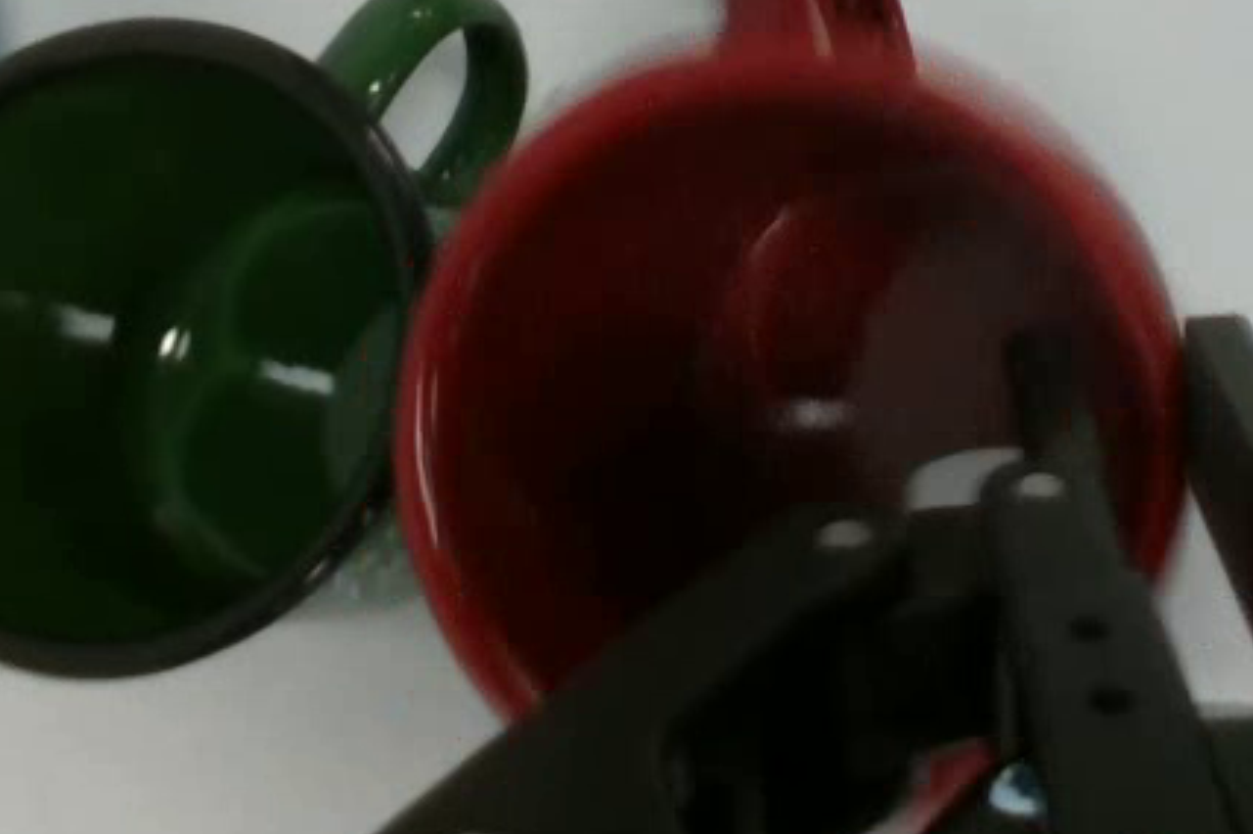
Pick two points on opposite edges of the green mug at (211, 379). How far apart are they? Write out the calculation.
Actual span ≈ 8.4 cm
Endpoints: (211, 27), (211, 653)
Span in pixels = 653 - 27 = 626 px
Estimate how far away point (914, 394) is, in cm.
25.4
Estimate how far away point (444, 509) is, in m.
0.205
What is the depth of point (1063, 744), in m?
0.106
